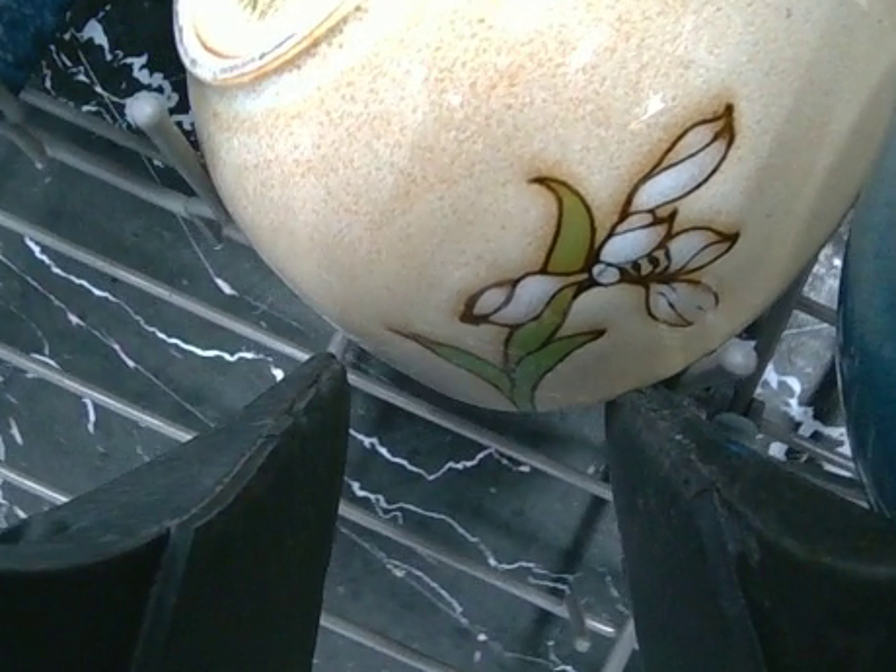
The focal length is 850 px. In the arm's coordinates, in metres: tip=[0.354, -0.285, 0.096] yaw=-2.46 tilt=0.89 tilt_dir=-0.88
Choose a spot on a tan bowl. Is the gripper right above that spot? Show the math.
Tan bowl: at (544, 10)
Spot straight below the gripper: (472, 376)
Gap right in the image ≈ 0.010 m
Gap up in the image ≈ 0.047 m
Image right, in the arm's axes = (cos(yaw), sin(yaw)) = (cos(-2.46), sin(-2.46)) = (-0.777, -0.630)
Image up, in the arm's axes = (-sin(yaw), cos(yaw)) = (0.630, -0.777)
Move = gap right × image right + gap up × image up = 0.010 × (-0.777, -0.630) + 0.047 × (0.630, -0.777) = (0.022, -0.043) m
New position = tip + move = (0.354, -0.285) + (0.022, -0.043) = (0.376, -0.328) m
Distance to move = √(0.022² + (-0.043)²) = 0.048 m
Lined up (within 0.02 m)? 0.048 ≥ 0.02, so no
